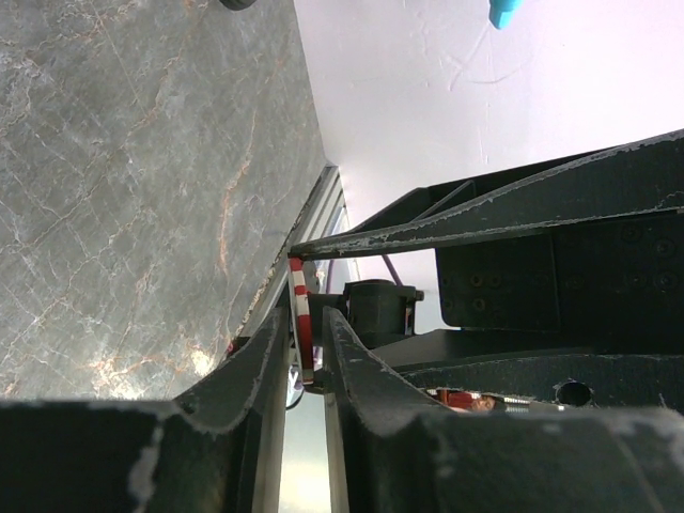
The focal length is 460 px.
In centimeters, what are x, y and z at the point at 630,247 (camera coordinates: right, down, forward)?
(9.1, -0.3, 15.2)

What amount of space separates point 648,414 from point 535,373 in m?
0.117

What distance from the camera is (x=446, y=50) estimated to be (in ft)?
2.020

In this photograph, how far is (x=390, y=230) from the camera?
146mm

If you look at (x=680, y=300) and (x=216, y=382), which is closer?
(x=216, y=382)

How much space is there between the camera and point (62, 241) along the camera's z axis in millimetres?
245

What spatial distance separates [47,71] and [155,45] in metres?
0.103

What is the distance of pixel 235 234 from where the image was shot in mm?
436

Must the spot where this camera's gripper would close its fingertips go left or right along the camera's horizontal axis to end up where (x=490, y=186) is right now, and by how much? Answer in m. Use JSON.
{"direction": "right", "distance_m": 0.067}

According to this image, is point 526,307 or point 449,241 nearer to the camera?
point 449,241

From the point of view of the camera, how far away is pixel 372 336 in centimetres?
47.8

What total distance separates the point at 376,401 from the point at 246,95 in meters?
0.435

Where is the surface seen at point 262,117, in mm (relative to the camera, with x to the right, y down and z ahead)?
(-86, -150, 493)

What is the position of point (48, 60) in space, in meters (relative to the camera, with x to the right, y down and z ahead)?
(-0.158, -0.105, 0.237)

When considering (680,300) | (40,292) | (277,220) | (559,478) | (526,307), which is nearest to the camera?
(559,478)

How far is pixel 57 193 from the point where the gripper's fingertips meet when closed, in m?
0.179

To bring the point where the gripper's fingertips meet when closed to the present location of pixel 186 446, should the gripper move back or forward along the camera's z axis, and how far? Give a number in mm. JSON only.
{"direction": "back", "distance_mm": 110}

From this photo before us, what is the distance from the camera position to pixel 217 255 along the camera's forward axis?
1.324 feet

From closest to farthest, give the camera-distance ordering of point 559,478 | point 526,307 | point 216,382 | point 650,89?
1. point 559,478
2. point 216,382
3. point 526,307
4. point 650,89

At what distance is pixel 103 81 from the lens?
0.898 feet

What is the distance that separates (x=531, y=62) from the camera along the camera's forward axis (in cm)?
60.7

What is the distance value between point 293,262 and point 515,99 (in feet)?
1.955

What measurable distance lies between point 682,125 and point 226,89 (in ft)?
1.888

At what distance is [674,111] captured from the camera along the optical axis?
610 millimetres

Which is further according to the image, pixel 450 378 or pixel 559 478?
pixel 450 378

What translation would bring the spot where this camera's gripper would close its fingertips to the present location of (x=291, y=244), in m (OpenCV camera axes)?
(-0.051, -0.034, 0.420)

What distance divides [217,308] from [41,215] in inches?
7.49
